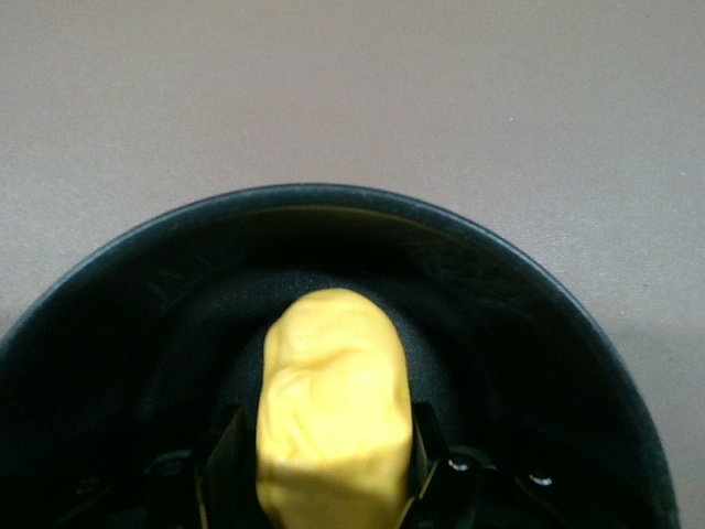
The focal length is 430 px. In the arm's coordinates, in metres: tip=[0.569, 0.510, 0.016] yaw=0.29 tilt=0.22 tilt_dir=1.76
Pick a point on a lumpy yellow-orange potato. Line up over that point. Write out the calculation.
Lumpy yellow-orange potato: at (334, 413)
Spot straight below the gripper: (327, 421)
Error right in the image ≈ 0.004 m
Error up in the image ≈ 0.011 m
Image right, in the arm's axes = (cos(yaw), sin(yaw)) = (cos(0.29), sin(0.29)) = (0.958, 0.286)
Image up, in the arm's axes = (-sin(yaw), cos(yaw)) = (-0.286, 0.958)
Move = error right × image right + error up × image up = 0.004 × (0.958, 0.286) + 0.011 × (-0.286, 0.958) = (0.001, 0.012) m
New position = tip + move = (0.569, 0.510) + (0.001, 0.012) = (0.570, 0.522) m
Length of the move = √(0.001² + 0.012²) = 0.012 m
Lined up before the move (within 0.02 m)? 0.012 < 0.02, so yes
